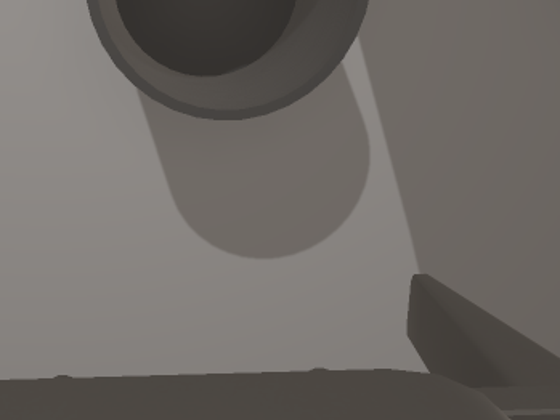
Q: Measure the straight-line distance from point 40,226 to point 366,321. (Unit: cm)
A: Best guess: 15.3 cm.
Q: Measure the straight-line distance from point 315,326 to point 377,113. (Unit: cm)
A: Best guess: 10.1 cm.
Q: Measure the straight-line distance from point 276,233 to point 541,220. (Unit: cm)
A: Best guess: 11.9 cm.
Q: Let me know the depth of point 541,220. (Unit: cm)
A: Maybe 29.6 cm.
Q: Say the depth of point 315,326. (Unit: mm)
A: Roughly 293 mm.
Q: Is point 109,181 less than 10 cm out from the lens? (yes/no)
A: no
